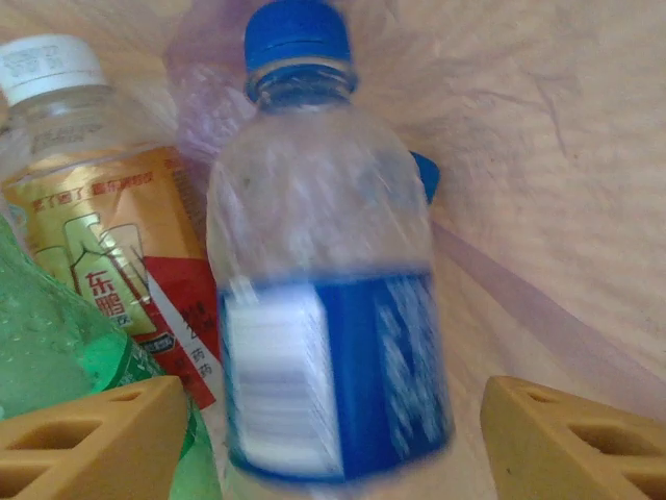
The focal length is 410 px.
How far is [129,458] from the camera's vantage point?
0.232ft

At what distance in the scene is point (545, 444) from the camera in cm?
6.8

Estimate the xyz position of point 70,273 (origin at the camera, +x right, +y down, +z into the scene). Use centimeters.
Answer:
(-8.4, 0.8, 13.0)

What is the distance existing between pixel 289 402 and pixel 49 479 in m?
0.039

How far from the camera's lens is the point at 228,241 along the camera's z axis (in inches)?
3.60

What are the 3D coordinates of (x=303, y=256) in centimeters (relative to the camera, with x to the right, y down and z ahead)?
(-0.6, 0.2, 8.3)

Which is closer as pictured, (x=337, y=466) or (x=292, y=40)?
(x=337, y=466)

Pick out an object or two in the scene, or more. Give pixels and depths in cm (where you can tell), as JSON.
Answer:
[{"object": "green bottle", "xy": [52, 354]}, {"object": "pink liner", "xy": [540, 156]}, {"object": "motion-blurred blue-capped bottle", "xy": [323, 313], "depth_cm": 8.0}, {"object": "orange-and-red-labelled bottle", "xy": [104, 260]}]

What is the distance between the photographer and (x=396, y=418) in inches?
3.25

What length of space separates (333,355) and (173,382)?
0.037m

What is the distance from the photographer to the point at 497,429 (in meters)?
0.086

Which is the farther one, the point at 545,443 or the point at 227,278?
the point at 227,278

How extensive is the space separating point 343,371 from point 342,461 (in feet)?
0.057

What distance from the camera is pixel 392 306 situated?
0.085 metres

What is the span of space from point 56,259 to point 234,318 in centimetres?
7.9

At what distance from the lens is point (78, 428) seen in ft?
0.238

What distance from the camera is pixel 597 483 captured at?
2.16 inches
